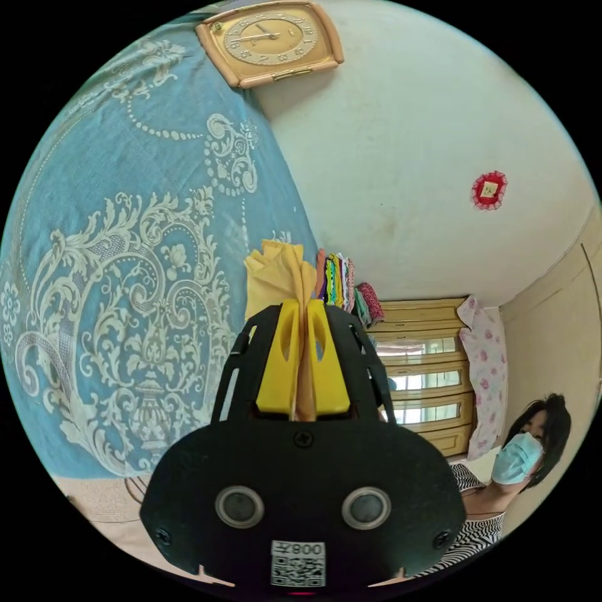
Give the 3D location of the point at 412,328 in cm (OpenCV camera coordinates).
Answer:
(167.5, 34.4, 237.2)

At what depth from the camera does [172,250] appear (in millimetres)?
311

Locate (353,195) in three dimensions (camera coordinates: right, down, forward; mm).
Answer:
(359, -769, 1060)

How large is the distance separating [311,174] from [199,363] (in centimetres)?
116.6

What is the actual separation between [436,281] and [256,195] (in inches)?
96.18

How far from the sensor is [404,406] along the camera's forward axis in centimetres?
207.7

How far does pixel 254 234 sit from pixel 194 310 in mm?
391

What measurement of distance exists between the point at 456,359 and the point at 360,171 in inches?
111.48

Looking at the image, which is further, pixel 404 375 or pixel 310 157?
pixel 404 375

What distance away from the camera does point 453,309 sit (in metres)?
2.216

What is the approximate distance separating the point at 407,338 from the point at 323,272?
1815 millimetres

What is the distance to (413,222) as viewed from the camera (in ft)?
3.907

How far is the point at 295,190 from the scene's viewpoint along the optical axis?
99.7 centimetres

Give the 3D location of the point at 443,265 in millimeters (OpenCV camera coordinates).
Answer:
(1649, -475, 1635)

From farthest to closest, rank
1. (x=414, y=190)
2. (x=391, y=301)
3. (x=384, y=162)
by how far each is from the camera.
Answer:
1. (x=391, y=301)
2. (x=414, y=190)
3. (x=384, y=162)

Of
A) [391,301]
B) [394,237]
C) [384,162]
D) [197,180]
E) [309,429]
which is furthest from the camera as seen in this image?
[391,301]

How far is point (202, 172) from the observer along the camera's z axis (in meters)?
0.351

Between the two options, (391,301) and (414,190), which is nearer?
(414,190)

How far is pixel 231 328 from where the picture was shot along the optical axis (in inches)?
19.60

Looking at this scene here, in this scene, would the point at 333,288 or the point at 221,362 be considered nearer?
the point at 221,362

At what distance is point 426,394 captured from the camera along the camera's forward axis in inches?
79.50

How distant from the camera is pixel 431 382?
6.764ft

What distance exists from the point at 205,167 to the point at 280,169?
58.8cm
